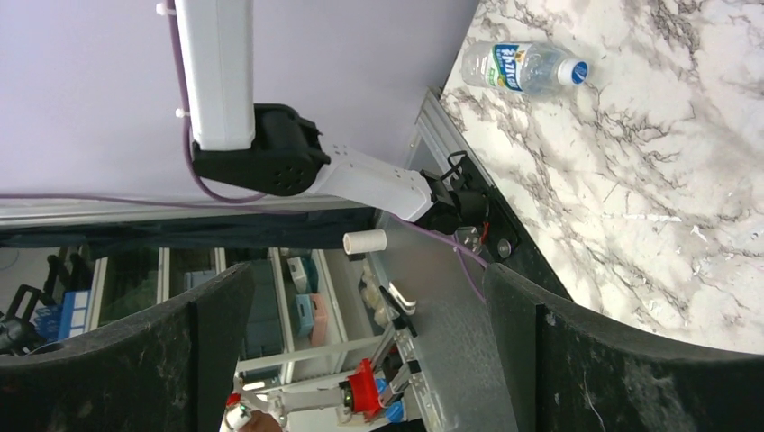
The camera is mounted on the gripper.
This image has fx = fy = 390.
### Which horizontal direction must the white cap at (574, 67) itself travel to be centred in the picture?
left

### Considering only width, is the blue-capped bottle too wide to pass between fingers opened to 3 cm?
yep

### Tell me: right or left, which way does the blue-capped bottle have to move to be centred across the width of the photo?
left

